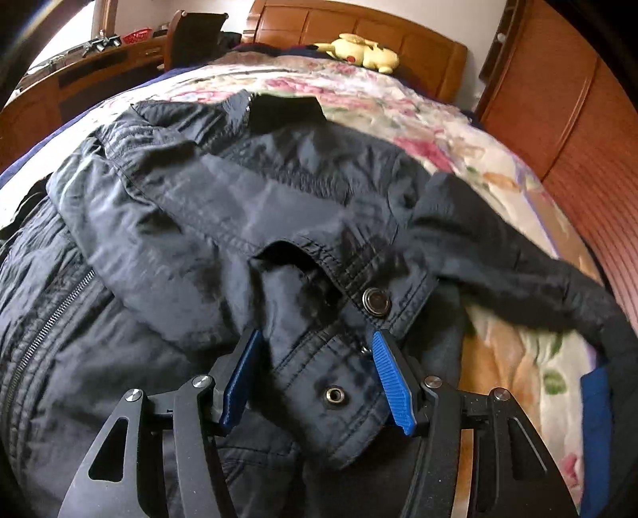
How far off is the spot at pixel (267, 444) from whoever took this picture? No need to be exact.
10 cm.

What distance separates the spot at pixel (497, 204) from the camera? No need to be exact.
35 cm.

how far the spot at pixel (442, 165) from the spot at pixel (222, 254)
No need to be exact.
40 cm.

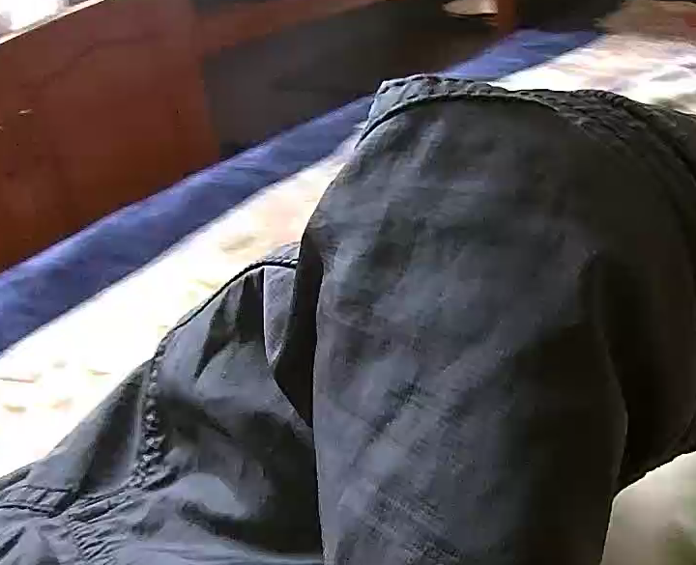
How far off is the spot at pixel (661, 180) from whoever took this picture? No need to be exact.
8 cm.

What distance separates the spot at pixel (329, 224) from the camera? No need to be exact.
10 cm.

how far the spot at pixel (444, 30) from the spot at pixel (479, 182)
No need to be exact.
145 cm.

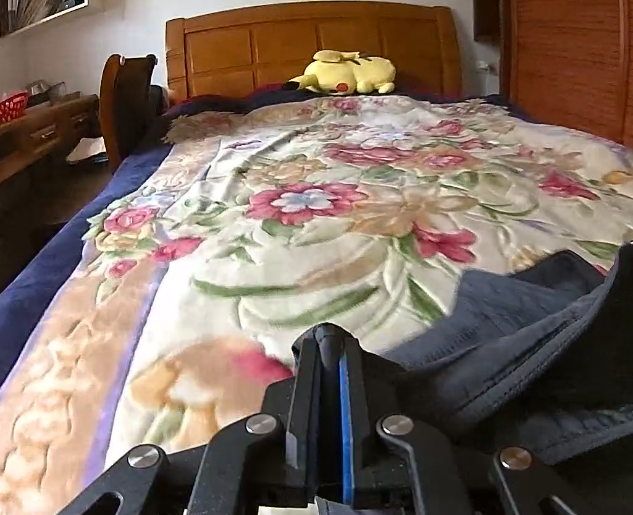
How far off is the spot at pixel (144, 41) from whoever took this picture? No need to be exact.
146 cm.

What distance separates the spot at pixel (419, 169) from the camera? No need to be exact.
75 cm.

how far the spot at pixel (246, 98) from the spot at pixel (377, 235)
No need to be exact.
114 cm.

